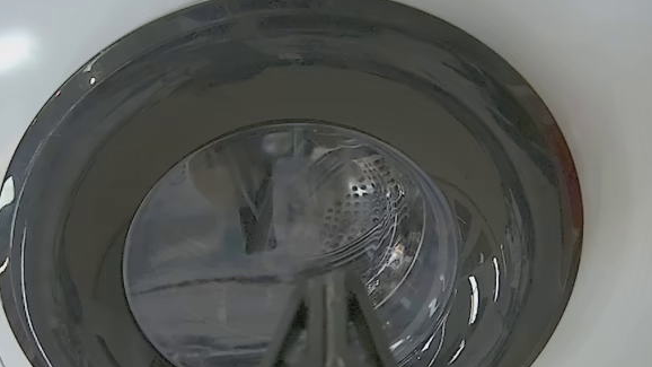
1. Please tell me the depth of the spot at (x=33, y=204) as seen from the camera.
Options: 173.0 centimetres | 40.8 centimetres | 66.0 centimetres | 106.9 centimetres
40.8 centimetres
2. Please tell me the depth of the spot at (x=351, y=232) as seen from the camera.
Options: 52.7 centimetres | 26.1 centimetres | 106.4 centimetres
52.7 centimetres
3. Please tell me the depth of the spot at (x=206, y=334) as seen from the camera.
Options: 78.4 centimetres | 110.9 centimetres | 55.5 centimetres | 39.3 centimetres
55.5 centimetres
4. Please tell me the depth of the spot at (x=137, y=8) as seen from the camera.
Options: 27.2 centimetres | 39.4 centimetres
39.4 centimetres
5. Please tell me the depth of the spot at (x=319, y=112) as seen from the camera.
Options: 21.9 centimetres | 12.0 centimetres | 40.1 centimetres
40.1 centimetres
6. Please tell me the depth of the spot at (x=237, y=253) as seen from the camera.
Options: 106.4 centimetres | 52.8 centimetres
52.8 centimetres
